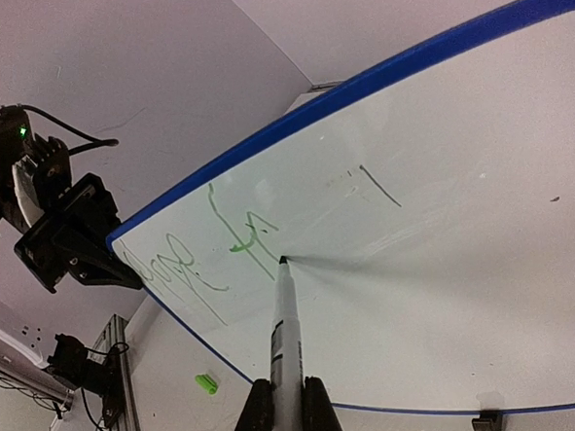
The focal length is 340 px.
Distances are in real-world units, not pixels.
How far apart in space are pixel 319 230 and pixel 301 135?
3.8 cm

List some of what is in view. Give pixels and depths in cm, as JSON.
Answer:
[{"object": "marker", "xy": [284, 323], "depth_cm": 11.0}, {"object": "whiteboard", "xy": [452, 280], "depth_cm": 11.2}]

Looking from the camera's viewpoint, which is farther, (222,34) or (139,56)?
(222,34)

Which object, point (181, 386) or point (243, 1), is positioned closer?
point (181, 386)

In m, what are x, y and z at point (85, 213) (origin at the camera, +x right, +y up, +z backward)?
(-0.166, 0.002, -0.242)

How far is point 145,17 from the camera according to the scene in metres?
0.587

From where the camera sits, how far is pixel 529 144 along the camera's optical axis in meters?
0.072

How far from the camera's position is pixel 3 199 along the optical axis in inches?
9.87

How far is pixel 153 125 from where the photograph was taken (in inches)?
25.78

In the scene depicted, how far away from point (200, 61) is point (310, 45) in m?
0.240

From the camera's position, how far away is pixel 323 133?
9.8 centimetres

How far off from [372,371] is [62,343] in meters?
0.569

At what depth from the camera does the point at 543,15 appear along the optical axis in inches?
2.01

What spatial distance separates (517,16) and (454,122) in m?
0.033

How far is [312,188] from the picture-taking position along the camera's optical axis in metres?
0.113

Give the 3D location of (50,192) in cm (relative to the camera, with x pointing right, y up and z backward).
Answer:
(-17.5, 1.8, -20.5)

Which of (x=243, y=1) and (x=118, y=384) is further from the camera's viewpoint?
(x=243, y=1)

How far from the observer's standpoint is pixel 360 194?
10.7 cm
